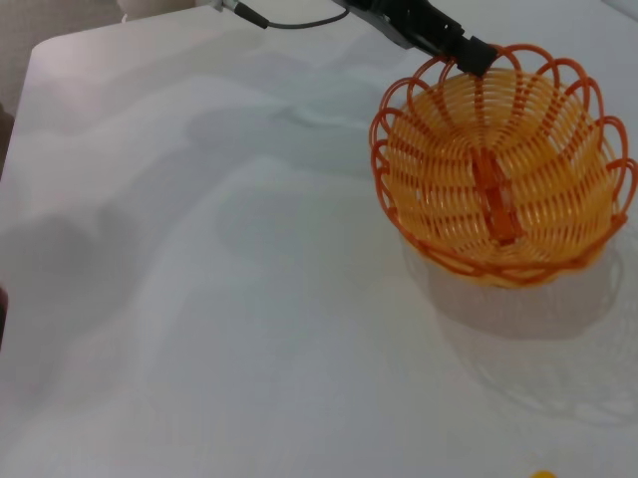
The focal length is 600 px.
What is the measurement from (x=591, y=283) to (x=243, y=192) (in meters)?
0.242

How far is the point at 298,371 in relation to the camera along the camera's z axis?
325mm

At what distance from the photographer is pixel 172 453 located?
298mm

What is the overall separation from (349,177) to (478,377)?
0.623ft

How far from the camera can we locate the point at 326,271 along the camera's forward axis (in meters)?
0.378

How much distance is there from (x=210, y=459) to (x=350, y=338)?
0.318 ft

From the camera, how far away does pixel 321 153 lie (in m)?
0.474

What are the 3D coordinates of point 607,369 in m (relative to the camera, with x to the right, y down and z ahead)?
(0.142, 0.065, 0.306)

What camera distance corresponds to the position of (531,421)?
0.290m

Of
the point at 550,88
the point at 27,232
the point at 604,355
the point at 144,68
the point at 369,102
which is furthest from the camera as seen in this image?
the point at 144,68

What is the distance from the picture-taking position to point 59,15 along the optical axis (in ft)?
8.543

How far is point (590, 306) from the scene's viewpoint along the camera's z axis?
13.24 inches

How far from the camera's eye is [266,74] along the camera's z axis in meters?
0.580

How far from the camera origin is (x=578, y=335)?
0.323 m

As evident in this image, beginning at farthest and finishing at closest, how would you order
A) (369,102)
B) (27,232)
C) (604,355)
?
(369,102)
(27,232)
(604,355)

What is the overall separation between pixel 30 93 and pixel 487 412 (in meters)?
0.535

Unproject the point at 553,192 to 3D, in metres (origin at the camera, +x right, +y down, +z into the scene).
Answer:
(0.142, -0.029, 0.378)

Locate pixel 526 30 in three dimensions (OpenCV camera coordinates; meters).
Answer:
(0.194, -0.202, 0.586)

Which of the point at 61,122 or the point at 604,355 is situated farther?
the point at 61,122

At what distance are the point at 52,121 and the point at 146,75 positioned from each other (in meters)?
0.103

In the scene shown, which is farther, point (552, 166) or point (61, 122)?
point (61, 122)

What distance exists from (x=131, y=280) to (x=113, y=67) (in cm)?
32.7
